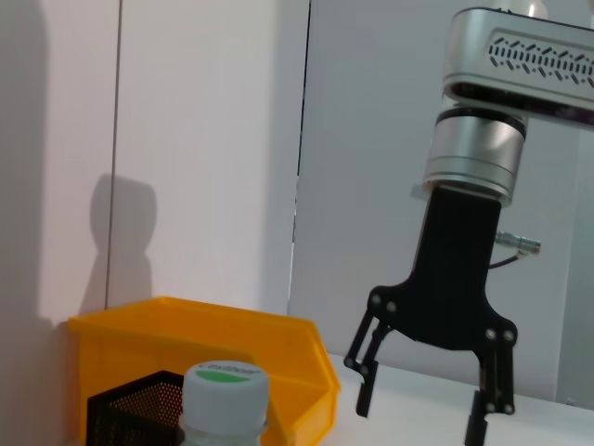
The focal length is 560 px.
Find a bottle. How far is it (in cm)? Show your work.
Position in the image: (225, 392)
Edge pixels: (183, 403), (267, 403)
Size in pixels = 267 - 183 = 84 px
Physical size: about 3.1 cm
Distance = focal length * physical size / size in pixels = 560 * 3.1 / 84 = 20.7 cm
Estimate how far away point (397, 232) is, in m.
0.870
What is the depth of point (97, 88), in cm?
52.5
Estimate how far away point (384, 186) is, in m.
0.875
